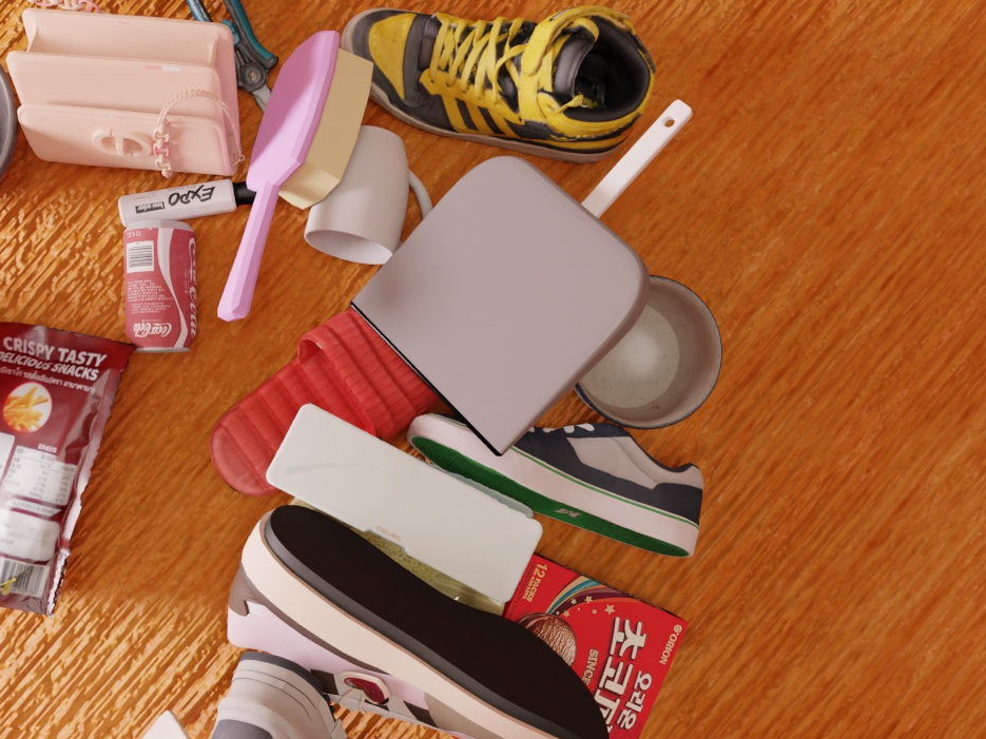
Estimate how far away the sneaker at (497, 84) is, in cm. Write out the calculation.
Edges: (343, 48), (646, 48)
Real span parallel to the image plane ≈ 22.4 cm
Apparent span = 646 − 343 = 303 px
Focal length ≈ 970 px
Depth = focal length × real span ÷ apparent span = 970 × 22.4 ÷ 303 = 71.7 cm
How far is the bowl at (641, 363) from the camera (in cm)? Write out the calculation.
Edges: (700, 298), (614, 422)
Real span parallel to the image plane ≈ 11.7 cm
Apparent span = √((700 − 614)² + (422 − 298)²) = 151 px
Depth = focal length × real span ÷ apparent span = 970 × 11.7 ÷ 151 = 75.2 cm
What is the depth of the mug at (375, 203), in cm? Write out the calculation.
Edges: (399, 136), (325, 253)
Real span parallel to the image plane ≈ 10.7 cm
Apparent span = √((399 − 325)² + (253 − 136)²) = 138 px
Depth = focal length × real span ÷ apparent span = 970 × 10.7 ÷ 138 = 75.2 cm
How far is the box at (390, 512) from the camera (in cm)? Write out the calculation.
Edges: (282, 439), (527, 565)
Real span parallel to the image plane ≈ 20.0 cm
Apparent span = √((527 − 282)² + (565 − 439)²) = 276 px
Depth = focal length × real span ÷ apparent span = 970 × 20.0 ÷ 276 = 70.3 cm
